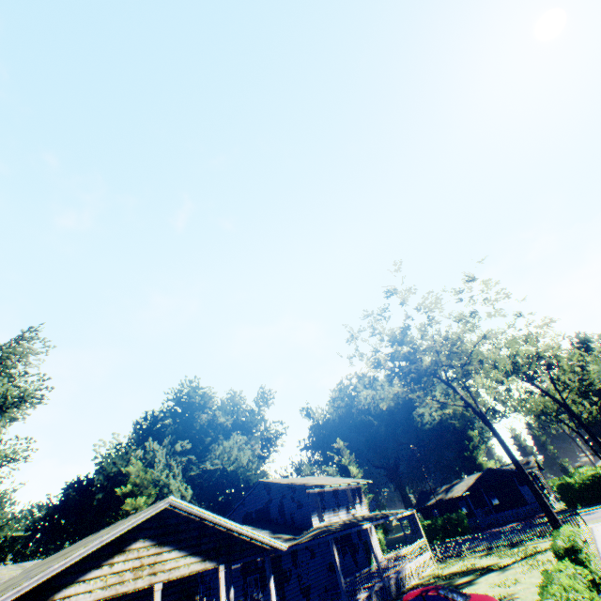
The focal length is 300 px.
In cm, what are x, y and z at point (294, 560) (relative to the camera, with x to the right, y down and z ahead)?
(-46, 1936, 2241)

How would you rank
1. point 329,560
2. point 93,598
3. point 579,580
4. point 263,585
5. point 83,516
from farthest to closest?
1. point 83,516
2. point 329,560
3. point 263,585
4. point 579,580
5. point 93,598

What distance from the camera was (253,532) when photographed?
12.3 metres

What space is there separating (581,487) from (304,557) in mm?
35033

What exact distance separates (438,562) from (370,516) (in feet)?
26.7

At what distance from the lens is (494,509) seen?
48.3 metres

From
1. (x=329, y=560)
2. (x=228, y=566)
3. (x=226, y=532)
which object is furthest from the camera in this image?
(x=329, y=560)

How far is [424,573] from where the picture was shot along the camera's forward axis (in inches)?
1010

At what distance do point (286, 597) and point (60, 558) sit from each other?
18366 mm

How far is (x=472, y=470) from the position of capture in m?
68.6

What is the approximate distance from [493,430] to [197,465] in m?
36.3

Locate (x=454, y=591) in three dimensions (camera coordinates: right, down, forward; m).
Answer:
(6.67, 12.56, 12.98)

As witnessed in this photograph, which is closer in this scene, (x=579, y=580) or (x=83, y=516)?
(x=579, y=580)

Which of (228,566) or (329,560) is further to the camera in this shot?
(329,560)

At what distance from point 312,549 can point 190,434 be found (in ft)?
88.4

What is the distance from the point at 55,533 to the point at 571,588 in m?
51.1

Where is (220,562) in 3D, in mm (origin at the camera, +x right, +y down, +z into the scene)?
(-3014, 9818, 11281)

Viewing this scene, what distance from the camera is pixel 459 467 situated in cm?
7000

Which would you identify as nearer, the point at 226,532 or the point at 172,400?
the point at 226,532

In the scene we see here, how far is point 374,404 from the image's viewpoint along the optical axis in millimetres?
77625

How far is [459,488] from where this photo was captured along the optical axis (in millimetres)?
52781

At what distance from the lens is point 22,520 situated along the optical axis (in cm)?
5269

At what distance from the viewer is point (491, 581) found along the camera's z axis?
18172mm
